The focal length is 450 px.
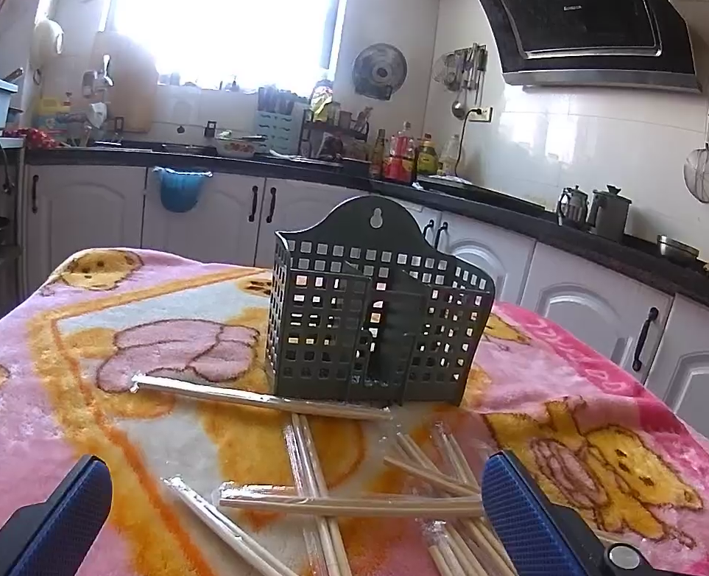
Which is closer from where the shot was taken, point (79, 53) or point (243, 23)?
point (79, 53)

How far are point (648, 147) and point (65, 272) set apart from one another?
161.1 centimetres

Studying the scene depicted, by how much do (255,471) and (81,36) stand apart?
2.054m

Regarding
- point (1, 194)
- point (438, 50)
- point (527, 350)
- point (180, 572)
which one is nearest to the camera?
point (180, 572)

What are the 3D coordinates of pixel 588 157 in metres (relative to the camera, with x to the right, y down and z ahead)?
(0.863, -0.490, 1.458)

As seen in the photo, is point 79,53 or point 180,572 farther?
point 79,53

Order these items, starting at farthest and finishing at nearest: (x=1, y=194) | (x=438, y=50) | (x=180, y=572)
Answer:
(x=438, y=50), (x=1, y=194), (x=180, y=572)

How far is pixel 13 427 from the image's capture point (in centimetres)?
22.5

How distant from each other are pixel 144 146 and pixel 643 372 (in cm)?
188.6

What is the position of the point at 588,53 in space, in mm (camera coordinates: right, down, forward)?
(850, -841, 1300)

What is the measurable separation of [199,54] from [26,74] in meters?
0.833

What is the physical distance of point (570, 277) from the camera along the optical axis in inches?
37.06

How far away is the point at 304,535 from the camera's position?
210 mm

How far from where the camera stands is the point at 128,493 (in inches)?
8.13

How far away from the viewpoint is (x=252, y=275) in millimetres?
692

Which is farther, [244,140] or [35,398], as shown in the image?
[244,140]

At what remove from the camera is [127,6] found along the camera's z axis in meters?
1.637

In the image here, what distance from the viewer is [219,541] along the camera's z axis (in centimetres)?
19.3

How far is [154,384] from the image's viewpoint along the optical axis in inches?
12.36

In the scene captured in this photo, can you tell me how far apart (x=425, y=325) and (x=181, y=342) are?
0.227m

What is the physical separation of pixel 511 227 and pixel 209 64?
1.594 meters

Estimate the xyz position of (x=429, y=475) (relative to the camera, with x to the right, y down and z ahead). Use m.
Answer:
(0.051, 0.118, 0.272)

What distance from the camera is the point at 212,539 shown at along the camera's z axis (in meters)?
0.192
